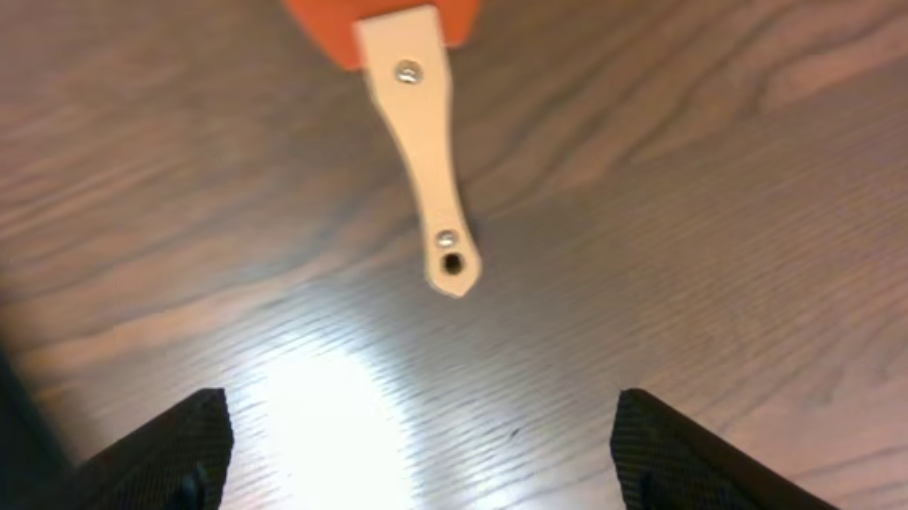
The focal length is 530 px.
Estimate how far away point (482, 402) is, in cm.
28.0
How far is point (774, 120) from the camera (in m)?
0.26
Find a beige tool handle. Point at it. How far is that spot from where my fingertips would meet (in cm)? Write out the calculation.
Where the fingertips would meet: at (417, 432), depth ≈ 9.5 cm
Beige tool handle: at (399, 34), depth ≈ 21.6 cm
Ahead = object depth - fingertip depth = 21.6 - 9.5 = 12.1 cm
Right of the fingertips ≈ -0.8 cm
Down from the fingertips ≈ -12.0 cm
Straight-line distance = √(ahead² + right² + down²) = √(12.1² + (-0.8)² + (-12.0)²) = 17.1 cm
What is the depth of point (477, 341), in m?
0.27
